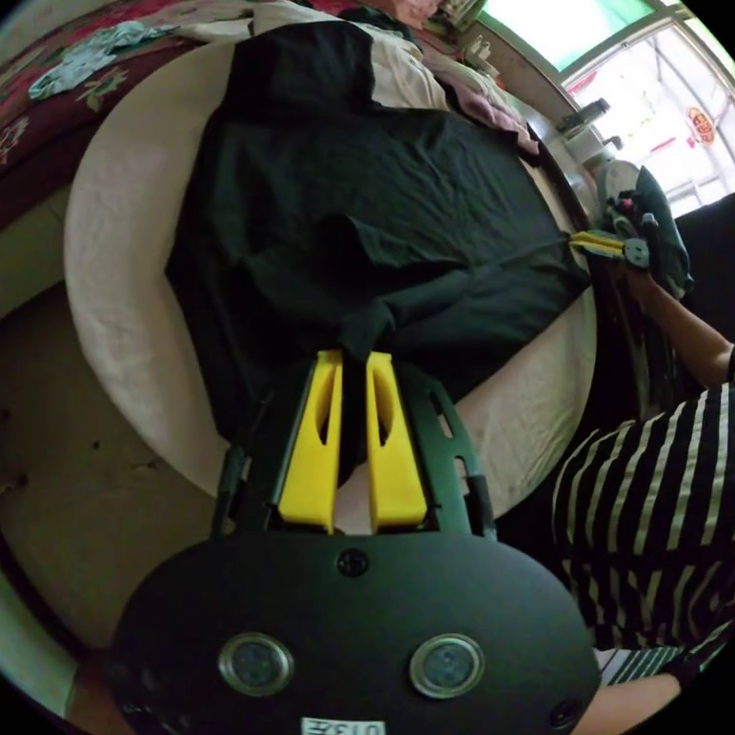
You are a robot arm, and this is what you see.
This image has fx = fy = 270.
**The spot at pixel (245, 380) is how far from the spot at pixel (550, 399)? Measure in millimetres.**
About 486mm.

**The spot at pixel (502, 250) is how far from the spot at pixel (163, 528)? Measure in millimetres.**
About 1380mm.

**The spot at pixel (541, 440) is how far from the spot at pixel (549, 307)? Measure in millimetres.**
About 241mm.

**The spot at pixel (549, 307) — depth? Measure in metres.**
0.430m from the camera.

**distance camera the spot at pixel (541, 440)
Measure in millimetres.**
Depth: 400mm.

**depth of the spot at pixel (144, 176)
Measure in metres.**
Estimated at 0.181m.

